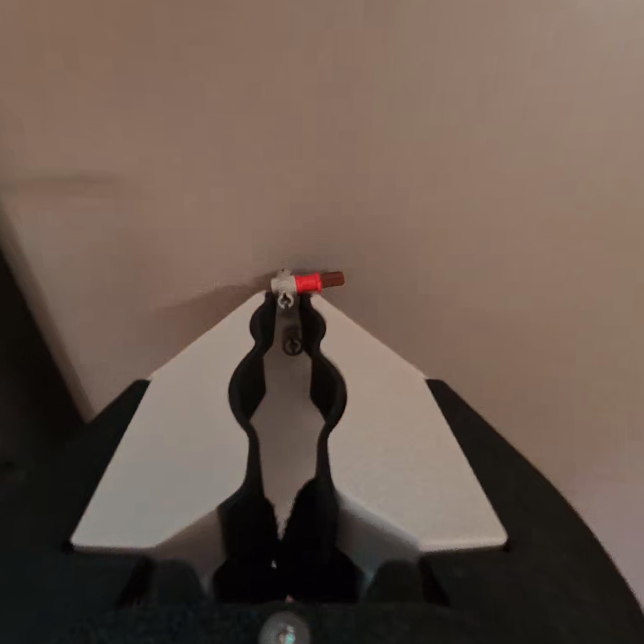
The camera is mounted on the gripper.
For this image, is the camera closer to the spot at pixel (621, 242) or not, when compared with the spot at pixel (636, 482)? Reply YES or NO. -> YES.
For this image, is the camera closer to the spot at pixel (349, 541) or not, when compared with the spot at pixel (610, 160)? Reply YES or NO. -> YES.
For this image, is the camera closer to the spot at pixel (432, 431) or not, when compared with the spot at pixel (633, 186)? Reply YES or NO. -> YES.
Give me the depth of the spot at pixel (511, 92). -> Approximately 13 cm.
